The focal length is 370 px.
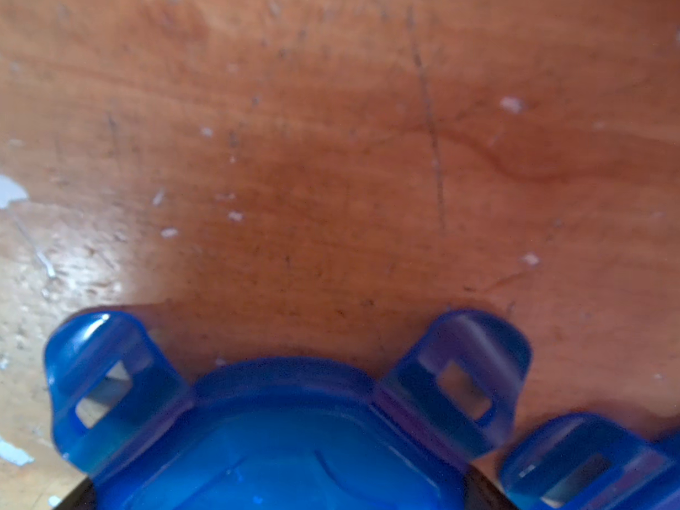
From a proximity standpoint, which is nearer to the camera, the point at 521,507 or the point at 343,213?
the point at 343,213

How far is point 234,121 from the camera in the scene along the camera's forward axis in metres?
0.059

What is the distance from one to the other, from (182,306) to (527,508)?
0.322ft

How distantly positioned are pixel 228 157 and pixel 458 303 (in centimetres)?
5.2

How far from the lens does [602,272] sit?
0.262 feet

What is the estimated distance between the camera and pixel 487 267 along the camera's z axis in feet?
0.250

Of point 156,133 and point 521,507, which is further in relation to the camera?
point 521,507

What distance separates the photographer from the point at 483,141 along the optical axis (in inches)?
2.63

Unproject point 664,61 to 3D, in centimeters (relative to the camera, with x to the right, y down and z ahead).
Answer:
(4.9, -2.7, 6.7)

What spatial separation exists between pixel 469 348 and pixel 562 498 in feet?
0.167

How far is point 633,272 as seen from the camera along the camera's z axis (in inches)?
3.19

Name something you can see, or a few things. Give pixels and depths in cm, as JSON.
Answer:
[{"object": "table", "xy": [339, 153], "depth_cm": 6.4}]

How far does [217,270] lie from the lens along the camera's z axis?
6.8cm

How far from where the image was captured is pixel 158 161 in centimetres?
5.9

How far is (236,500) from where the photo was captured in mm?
74

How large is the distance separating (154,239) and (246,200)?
0.061 feet

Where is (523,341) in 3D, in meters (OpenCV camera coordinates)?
(0.037, 0.017, 0.083)
